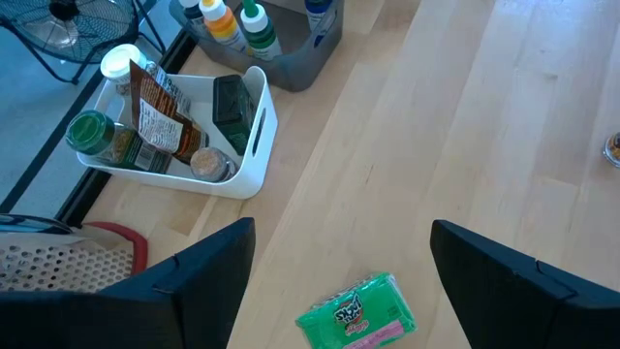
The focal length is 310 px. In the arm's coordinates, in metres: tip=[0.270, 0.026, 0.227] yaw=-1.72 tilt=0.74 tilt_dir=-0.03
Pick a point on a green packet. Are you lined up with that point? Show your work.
Green packet: at (362, 318)
Spot straight below the gripper: (348, 281)
Error right in the picture ≈ 0.011 m
Error up in the picture ≈ -0.034 m
Picture right, in the arm's axes = (cos(yaw), sin(yaw)) = (cos(-1.72), sin(-1.72)) = (-0.149, -0.989)
Picture up, in the arm's axes = (-sin(yaw), cos(yaw)) = (0.989, -0.149)
Move = error right × picture right + error up × picture up = 0.011 × (-0.149, -0.989) + (-0.034) × (0.989, -0.149) = (-0.035, -0.006) m
New position = tip + move = (0.270, 0.026) + (-0.035, -0.006) = (0.235, 0.020) m
Distance to move = √((-0.035)² + (-0.006)²) = 0.036 m
Lined up (within 0.02 m)? 0.036 ≥ 0.02, so no
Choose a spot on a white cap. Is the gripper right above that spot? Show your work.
White cap: at (255, 23)
Spot straight below the gripper: (348, 281)
Error right in the picture ≈ -0.093 m
Error up in the picture ≈ 0.275 m
Picture right, in the arm's axes = (cos(yaw), sin(yaw)) = (cos(-1.72), sin(-1.72)) = (-0.149, -0.989)
Picture up, in the arm's axes = (-sin(yaw), cos(yaw)) = (0.989, -0.149)
Move = error right × picture right + error up × picture up = -0.093 × (-0.149, -0.989) + 0.275 × (0.989, -0.149) = (0.286, 0.051) m
New position = tip + move = (0.270, 0.026) + (0.286, 0.051) = (0.556, 0.077) m
Distance to move = √(0.286² + 0.051²) = 0.291 m
Lined up (within 0.02 m)? 0.291 ≥ 0.02, so no
